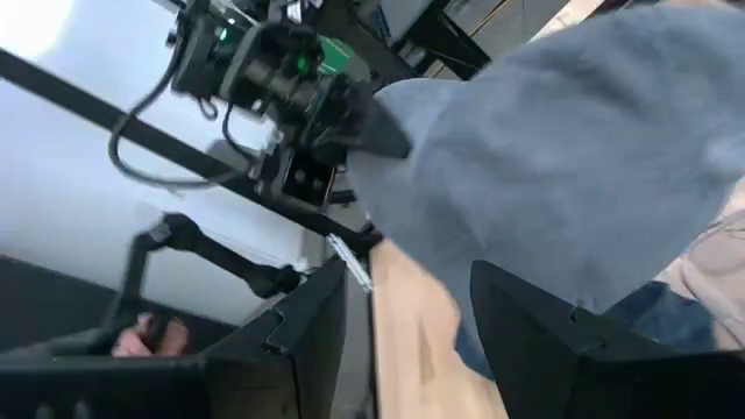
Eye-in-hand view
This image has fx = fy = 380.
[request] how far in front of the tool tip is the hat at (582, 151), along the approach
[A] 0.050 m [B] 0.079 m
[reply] B
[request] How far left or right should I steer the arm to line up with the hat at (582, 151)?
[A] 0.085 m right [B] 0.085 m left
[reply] A
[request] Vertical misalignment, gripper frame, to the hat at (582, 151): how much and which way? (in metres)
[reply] 0.019 m up
